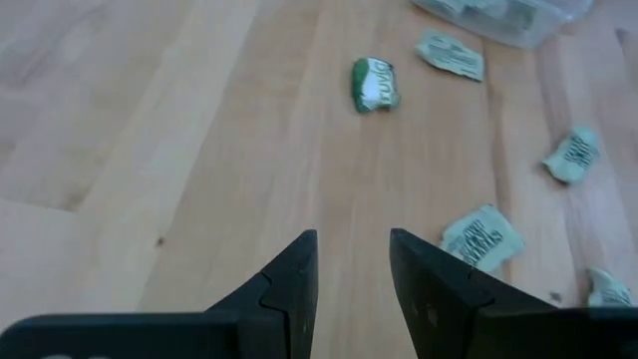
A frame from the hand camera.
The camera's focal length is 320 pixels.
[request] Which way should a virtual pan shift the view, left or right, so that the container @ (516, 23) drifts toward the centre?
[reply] Right
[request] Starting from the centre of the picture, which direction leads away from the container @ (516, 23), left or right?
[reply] Left
